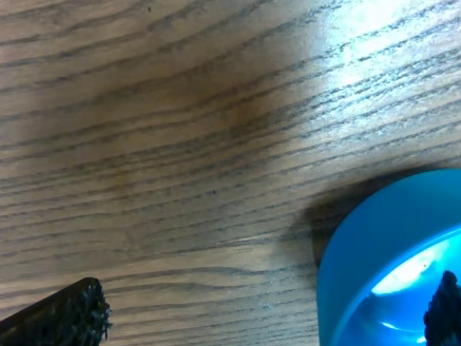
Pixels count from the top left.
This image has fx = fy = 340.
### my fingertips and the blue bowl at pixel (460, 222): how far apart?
Roughly 53 millimeters

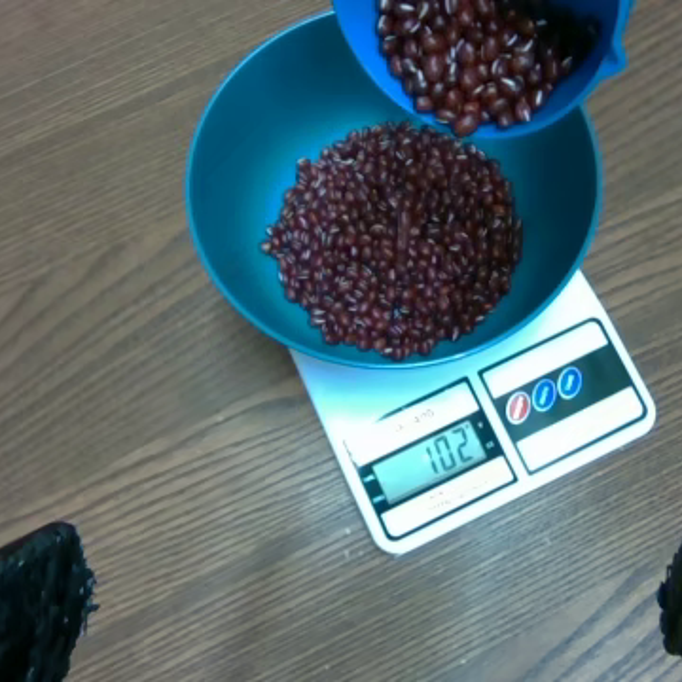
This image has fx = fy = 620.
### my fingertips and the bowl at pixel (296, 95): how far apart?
Roughly 252 millimeters

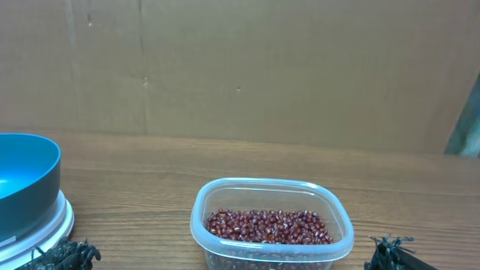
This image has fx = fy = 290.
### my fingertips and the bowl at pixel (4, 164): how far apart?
Roughly 383 millimeters

